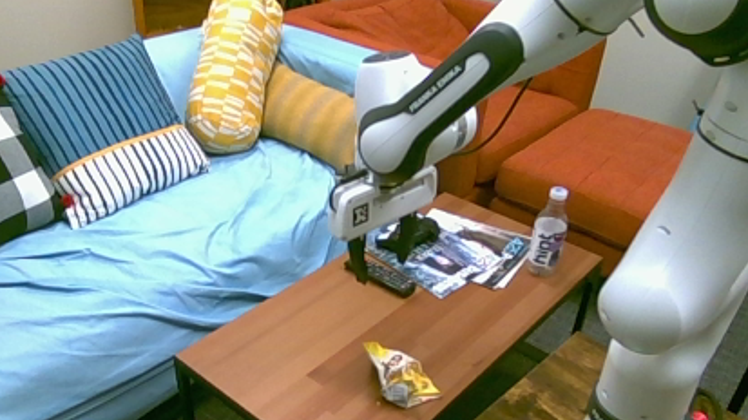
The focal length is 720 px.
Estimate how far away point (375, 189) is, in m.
1.052
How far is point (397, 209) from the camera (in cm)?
110.1
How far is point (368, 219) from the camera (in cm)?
106.9
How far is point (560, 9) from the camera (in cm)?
73.5
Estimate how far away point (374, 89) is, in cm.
96.9
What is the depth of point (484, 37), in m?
0.769
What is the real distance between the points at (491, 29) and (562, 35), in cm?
7.2
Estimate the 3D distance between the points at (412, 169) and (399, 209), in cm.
21.6
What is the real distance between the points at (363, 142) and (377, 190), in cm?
16.4
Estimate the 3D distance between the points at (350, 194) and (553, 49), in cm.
35.3
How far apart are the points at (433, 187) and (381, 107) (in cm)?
28.1
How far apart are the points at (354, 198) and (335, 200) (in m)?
0.026
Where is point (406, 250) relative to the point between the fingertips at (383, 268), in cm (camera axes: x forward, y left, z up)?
0.3, -3.8, 2.9
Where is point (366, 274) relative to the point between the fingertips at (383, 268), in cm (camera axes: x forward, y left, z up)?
-3.8, 2.9, -0.9
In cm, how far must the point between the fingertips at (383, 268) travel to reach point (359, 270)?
5.4
